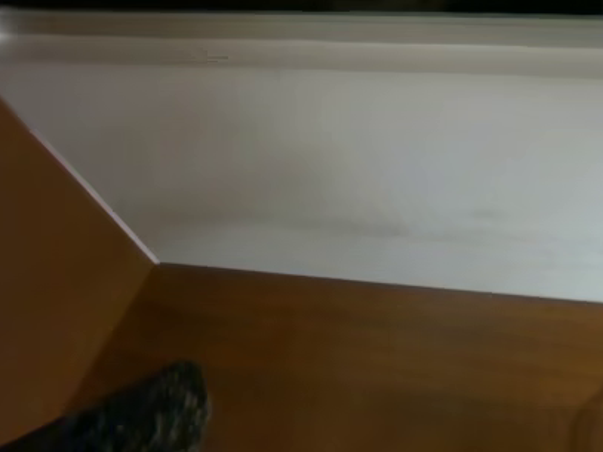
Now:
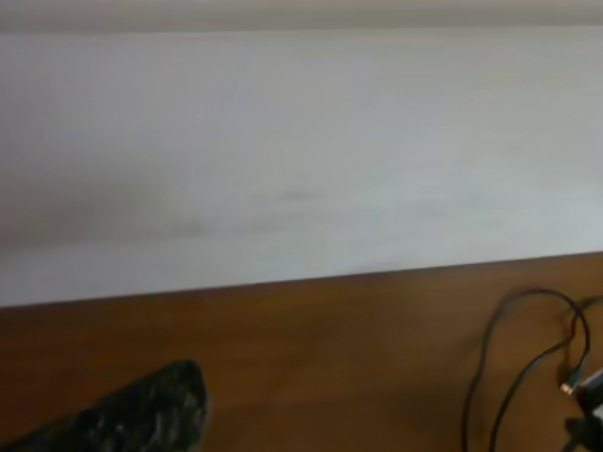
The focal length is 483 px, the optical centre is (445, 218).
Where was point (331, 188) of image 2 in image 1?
[515, 212]
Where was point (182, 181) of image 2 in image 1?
[399, 190]
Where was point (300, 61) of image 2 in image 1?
[516, 101]
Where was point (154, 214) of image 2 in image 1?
[370, 214]
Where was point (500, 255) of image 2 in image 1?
out of view
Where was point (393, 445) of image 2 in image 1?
out of view
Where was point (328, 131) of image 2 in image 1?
[525, 161]
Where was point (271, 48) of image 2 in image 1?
[496, 89]
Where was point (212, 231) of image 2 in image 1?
[409, 235]
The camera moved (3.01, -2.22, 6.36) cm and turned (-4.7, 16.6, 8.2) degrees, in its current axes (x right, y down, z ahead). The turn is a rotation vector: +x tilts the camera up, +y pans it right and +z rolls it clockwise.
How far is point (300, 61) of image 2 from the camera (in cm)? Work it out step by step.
In image 1: (516, 101)
Lens distortion: small
Corrected for the turn = (516, 101) rotated by (4.7, -16.6, -8.2) degrees = (355, 58)
Parallax in x = 355 - 300 = 55 px
Pixels from centre = 355 - 445 = -90 px
Depth = (focal length * move right - pixels from centre * move ahead) / parallax = (483 * 3.01 - (-90) * 6.36) / 55 = (1453.83 - (-572.4)) / 55 = 2026.23 / 55 = 36.8 cm
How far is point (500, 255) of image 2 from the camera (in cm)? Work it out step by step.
In image 1: out of view, so can't triangulate
Depth by eye ~ 65.1 cm
